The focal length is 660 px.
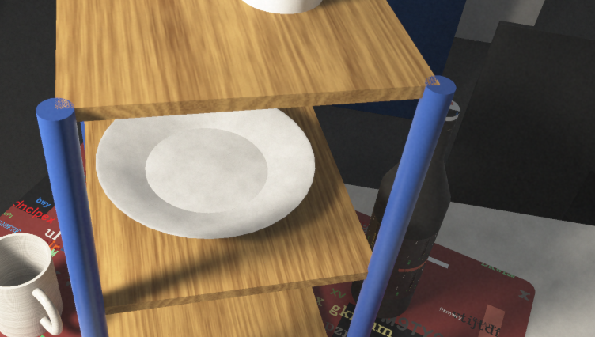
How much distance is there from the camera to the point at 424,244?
718 mm

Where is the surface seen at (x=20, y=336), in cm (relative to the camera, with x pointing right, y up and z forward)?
(-30.8, -18.7, 73.1)

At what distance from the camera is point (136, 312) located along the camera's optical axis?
0.764 metres

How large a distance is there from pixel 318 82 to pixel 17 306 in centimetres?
45.0

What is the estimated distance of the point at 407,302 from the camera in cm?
80.7

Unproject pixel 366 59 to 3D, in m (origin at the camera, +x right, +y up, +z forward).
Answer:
(0.048, 0.075, 0.459)

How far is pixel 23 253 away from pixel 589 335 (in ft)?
2.263

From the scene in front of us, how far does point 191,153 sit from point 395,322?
0.337 metres

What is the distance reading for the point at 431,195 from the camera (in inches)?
26.61

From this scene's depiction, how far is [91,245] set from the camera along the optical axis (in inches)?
18.32

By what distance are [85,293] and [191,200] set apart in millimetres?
151

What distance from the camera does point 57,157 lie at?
0.397 meters

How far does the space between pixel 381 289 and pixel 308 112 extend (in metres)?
0.233

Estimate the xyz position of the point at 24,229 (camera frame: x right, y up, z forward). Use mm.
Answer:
(-351, -78, 846)

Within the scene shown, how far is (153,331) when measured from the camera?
0.749 m

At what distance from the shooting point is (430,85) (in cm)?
44.6

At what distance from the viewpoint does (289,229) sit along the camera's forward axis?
0.611 meters
